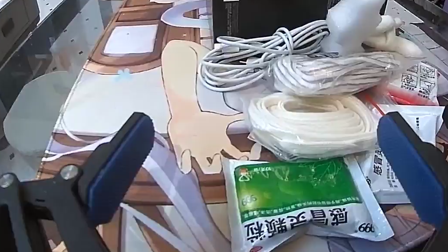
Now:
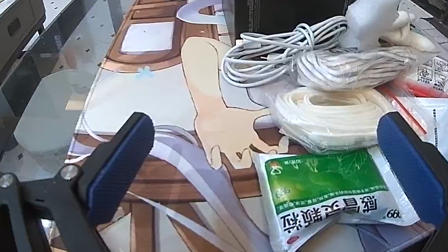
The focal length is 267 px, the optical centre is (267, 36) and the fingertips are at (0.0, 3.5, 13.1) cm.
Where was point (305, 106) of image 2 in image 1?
[278, 112]
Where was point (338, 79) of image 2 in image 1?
[312, 85]
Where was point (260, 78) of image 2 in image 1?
[236, 83]
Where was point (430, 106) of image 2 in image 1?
[413, 114]
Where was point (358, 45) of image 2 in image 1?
[339, 50]
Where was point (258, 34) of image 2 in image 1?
[236, 38]
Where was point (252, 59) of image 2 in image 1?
[230, 63]
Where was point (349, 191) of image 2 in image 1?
[318, 202]
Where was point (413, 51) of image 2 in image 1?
[398, 56]
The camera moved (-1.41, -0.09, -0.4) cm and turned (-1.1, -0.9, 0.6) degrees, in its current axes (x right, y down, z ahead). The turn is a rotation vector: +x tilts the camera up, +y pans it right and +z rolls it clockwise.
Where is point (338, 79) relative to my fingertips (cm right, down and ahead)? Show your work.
In image 1: (312, 85)
Lens distortion: too large to triangulate
Depth ≈ 15.6 cm
Right of the camera ≈ 4.3 cm
Down from the camera ≈ 2.6 cm
From the fingertips = (right, down, depth) - fingertips = (4.3, 2.6, 15.6) - (0.0, 3.5, 13.1) = (4.3, -0.9, 2.5) cm
If I closed now, would that point be between the fingertips? no
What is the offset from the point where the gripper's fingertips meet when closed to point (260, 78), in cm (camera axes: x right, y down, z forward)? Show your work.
In image 1: (236, 83)
Lens distortion: small
Corrected for the turn = (236, 83) rotated by (1.1, 0.9, -0.6) degrees = (241, 78)
Parallax in x = 241 - 260 = -19 px
Pixels from centre = 241 - 267 = -26 px
Depth = (focal length · move right - pixels from centre · move ahead) / parallax = (267 · (-1.41) - (-26) · (-0.4)) / (-19) = (-376.47 - 10.4) / (-19) = -386.87 / (-19) = 20.4 cm
Right of the camera = (x - centre x) · depth / focal length = (260 - 267) · 20.4 / 267 = -0.5 cm
Down from the camera = (y - centre y) · depth / focal length = (78 - 36) · 20.4 / 267 = 3.2 cm
From the fingertips = (right, down, depth) - fingertips = (-0.5, 3.2, 20.4) - (0.0, 3.5, 13.1) = (-0.5, -0.3, 7.3) cm
If I closed now, would that point be between the fingertips? no
